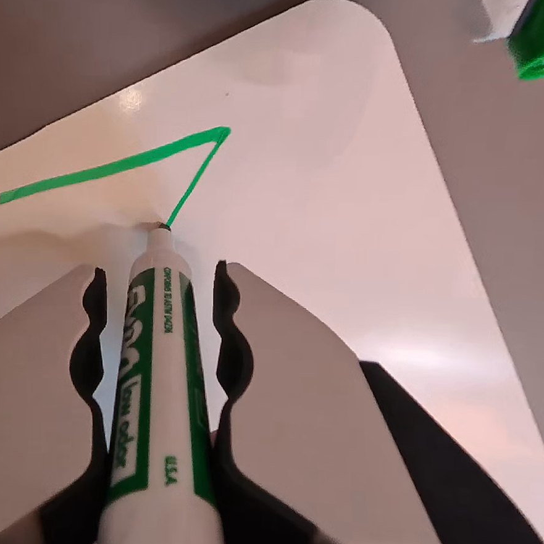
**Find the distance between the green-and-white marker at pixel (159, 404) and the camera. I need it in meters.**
0.078

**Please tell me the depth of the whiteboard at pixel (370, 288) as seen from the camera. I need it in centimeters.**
17.4

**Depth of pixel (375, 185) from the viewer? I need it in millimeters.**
173

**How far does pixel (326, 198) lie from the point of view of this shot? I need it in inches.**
6.7

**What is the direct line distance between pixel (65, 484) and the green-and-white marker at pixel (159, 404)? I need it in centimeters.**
2.0

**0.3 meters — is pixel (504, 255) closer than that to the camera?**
yes

